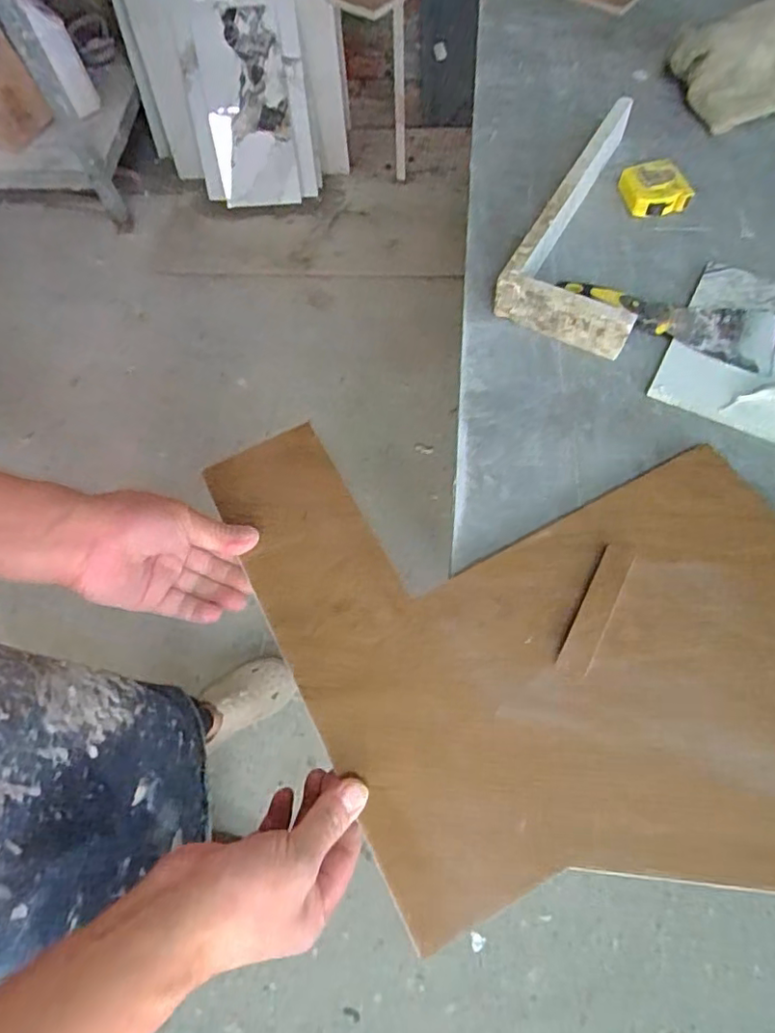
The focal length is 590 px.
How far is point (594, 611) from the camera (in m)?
0.409
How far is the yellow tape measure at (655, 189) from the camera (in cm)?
59.5
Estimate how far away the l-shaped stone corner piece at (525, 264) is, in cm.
56.2
